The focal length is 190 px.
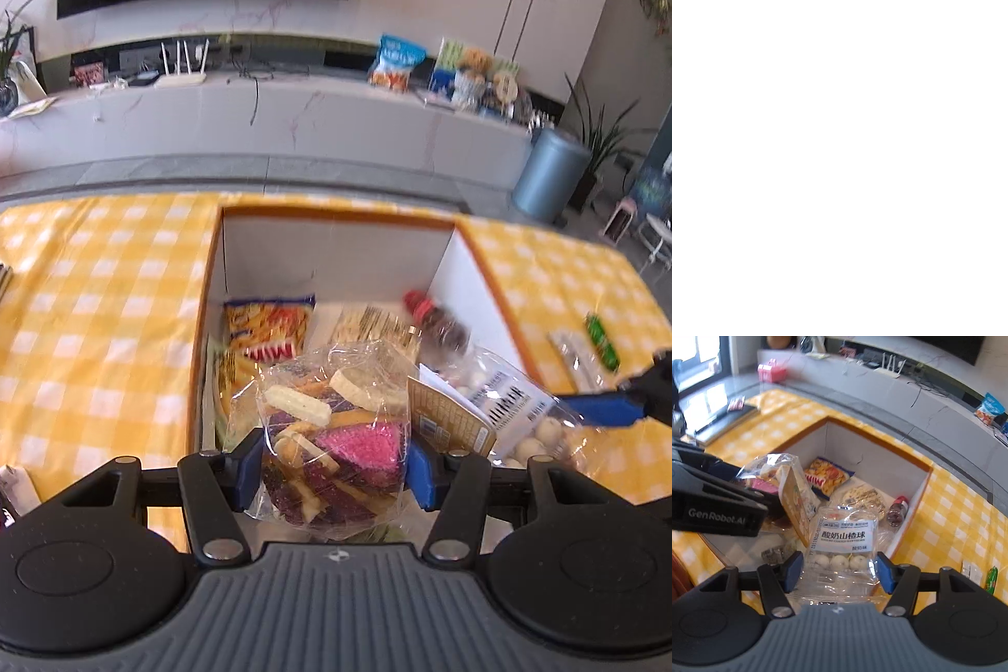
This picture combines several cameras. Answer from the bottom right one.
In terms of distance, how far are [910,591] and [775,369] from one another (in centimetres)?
208.4

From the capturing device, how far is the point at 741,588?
0.076 metres

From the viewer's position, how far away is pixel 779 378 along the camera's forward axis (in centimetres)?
160.0

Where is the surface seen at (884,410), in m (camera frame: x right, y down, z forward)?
(0.355, -0.757, 1.421)

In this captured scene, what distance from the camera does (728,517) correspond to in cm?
8.9

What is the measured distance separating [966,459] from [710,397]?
2.494 m

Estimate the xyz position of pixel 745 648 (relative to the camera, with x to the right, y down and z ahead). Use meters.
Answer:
(-0.025, 0.038, 0.036)

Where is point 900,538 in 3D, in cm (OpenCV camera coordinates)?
(6.7, 3.8, 20.5)

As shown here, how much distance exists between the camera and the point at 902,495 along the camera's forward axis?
0.362 metres

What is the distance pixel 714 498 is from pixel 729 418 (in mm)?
510

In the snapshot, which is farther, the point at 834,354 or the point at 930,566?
the point at 834,354

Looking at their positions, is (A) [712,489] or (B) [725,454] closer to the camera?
(A) [712,489]

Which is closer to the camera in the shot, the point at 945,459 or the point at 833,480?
the point at 833,480

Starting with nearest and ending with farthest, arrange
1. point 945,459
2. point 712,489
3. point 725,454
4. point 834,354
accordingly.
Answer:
1. point 712,489
2. point 725,454
3. point 945,459
4. point 834,354

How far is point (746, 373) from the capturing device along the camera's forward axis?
1.838m

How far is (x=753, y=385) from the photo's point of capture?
159.1 centimetres

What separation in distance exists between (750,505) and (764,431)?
0.434m

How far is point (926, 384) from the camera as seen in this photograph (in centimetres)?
124.2

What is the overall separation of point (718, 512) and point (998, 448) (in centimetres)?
157.8

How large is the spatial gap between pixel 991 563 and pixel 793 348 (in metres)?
2.385

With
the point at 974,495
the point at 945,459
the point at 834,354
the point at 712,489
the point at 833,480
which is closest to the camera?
the point at 712,489

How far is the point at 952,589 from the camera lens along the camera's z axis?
2.83 inches

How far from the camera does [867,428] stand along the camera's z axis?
1.705 feet
